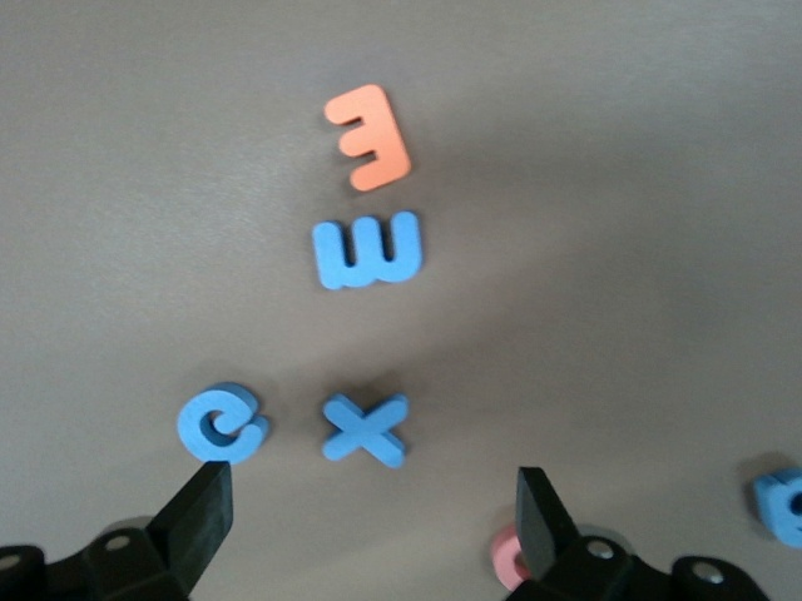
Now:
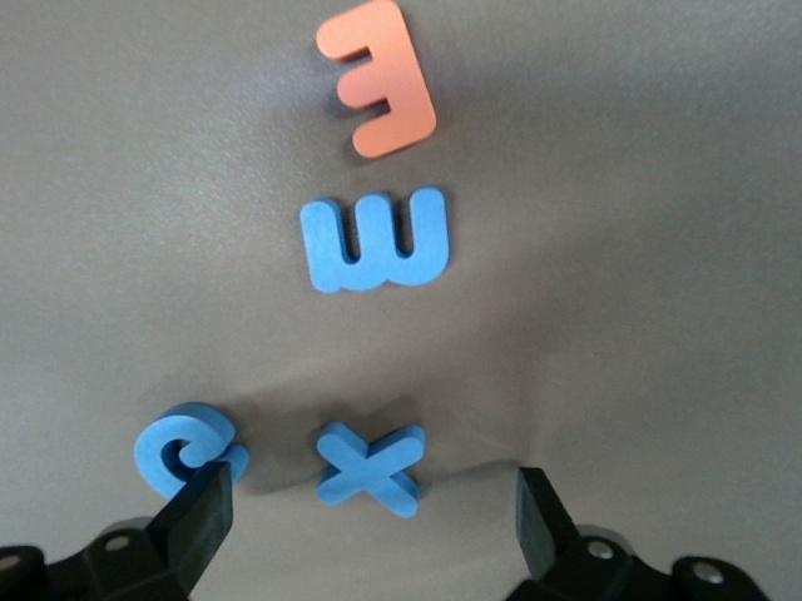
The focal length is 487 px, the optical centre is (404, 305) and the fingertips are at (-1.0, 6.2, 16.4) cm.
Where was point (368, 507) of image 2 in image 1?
[364, 460]
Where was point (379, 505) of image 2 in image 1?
[373, 458]
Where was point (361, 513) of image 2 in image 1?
[358, 467]
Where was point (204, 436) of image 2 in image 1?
[235, 406]
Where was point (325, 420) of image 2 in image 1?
[330, 392]
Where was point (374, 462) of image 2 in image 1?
[368, 422]
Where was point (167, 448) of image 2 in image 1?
[204, 419]
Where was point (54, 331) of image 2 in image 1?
[115, 327]
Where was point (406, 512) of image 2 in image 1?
[395, 464]
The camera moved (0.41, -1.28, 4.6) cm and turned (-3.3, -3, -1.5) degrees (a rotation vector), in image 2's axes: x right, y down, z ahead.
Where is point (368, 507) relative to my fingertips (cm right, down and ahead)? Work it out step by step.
Same point in image 1: (364, 460)
Lens distortion: small
With the camera's turn undone = (364, 460) rotated by (3.3, 3, 1.5) degrees = (386, 428)
Shift in y = 428 − 507 = -79 px
Pixels from centre = 428 − 305 = 123 px
Depth = (focal length × move down − pixels from centre × move ahead) ÷ shift = (487 × (-1.28) − 123 × 4.6) ÷ (-79) = (-623.36 − 565.8) ÷ (-79) = -1189.16 ÷ (-79) = 15.1 cm
Right of the camera = (x − centre x) × depth ÷ focal length = (368 − 404) × 15.1 ÷ 487 = -1.1 cm
Down from the camera = (y − centre y) × depth ÷ focal length = (507 − 305) × 15.1 ÷ 487 = 6.3 cm
Offset = (right, down, depth) − fingertips = (-1.1, 6.3, 15.1) − (-1.0, 6.2, 16.4) = (-0.1, 0.1, -1.3) cm
Between the fingers? yes
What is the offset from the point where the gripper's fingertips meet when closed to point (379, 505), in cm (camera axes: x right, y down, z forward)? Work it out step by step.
Same point in image 1: (373, 458)
Lens distortion: small
With the camera's turn undone = (373, 458) rotated by (3.3, 3, 1.5) degrees = (395, 427)
Shift in y = 427 − 505 = -78 px
Pixels from centre = 427 − 305 = 122 px
Depth = (focal length × move down − pixels from centre × move ahead) ÷ shift = (487 × (-1.28) − 122 × 4.6) ÷ (-78) = (-623.36 − 561.2) ÷ (-78) = -1184.56 ÷ (-78) = 15.2 cm
Right of the camera = (x − centre x) × depth ÷ focal length = (379 − 404) × 15.2 ÷ 487 = -0.8 cm
Down from the camera = (y − centre y) × depth ÷ focal length = (505 − 305) × 15.2 ÷ 487 = 6.2 cm
Offset = (right, down, depth) − fingertips = (-0.8, 6.2, 15.2) − (-1.0, 6.2, 16.4) = (0.2, 0.0, -1.2) cm
Between the fingers? yes
